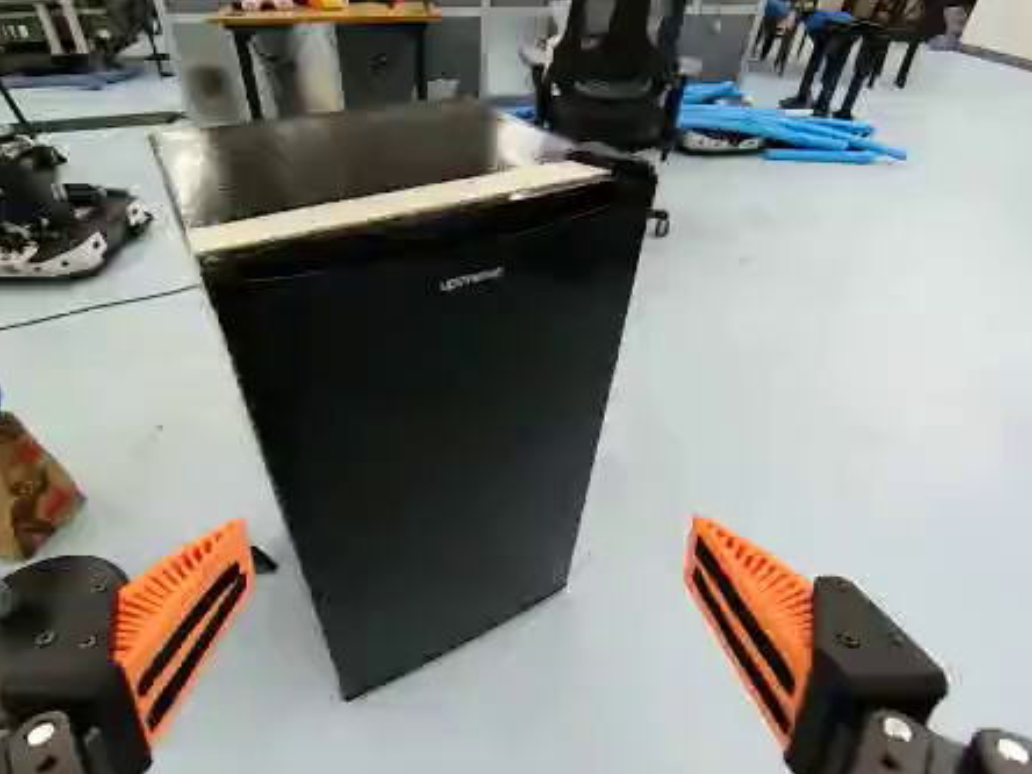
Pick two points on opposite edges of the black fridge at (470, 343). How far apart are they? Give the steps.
True span ≈ 44.3 cm
Opposite edges: (251, 418), (634, 287)
Apparent span = sqrt((634 - 251)^2 + (418 - 287)^2) = 405 px
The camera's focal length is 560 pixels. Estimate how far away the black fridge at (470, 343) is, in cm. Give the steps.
Depth = focal length * true span / apparent span = 560 * 44.3 / 405 = 61.3 cm
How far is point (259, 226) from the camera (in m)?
0.47
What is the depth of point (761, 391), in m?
1.56
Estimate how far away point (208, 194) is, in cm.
52.5
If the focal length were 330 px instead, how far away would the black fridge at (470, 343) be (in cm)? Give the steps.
Depth = focal length * true span / apparent span = 330 * 44.3 / 405 = 36.1 cm
